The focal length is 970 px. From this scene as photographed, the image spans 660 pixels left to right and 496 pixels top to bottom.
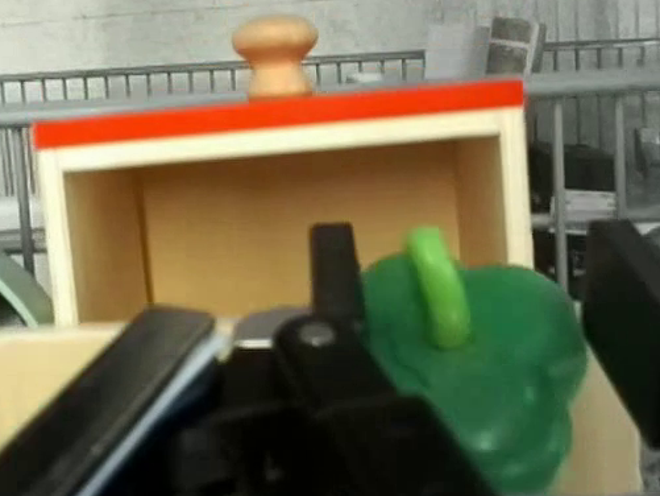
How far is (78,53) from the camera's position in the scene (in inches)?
39.25

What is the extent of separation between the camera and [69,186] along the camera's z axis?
0.736ft

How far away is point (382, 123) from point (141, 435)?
0.413 feet

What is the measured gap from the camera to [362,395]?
0.108 meters

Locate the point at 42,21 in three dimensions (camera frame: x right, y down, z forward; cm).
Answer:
(-30.0, -23.6, 99.0)

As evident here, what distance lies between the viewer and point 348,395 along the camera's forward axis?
109 millimetres

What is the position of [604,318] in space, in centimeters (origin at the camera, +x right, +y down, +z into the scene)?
(4.6, 1.2, 16.4)

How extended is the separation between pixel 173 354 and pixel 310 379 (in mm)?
17

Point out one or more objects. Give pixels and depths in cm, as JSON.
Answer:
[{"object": "dark green plush pepper", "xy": [492, 384], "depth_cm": 16.3}]

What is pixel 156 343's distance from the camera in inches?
4.73

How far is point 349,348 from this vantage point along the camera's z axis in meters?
0.123

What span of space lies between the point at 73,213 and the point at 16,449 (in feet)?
0.424

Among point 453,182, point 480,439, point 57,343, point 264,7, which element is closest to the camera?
point 480,439

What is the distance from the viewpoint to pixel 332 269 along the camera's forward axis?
0.147 metres

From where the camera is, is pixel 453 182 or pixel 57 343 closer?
pixel 57 343

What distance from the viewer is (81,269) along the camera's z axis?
230 mm

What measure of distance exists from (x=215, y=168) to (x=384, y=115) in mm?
98

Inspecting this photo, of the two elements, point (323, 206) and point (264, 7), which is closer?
point (323, 206)
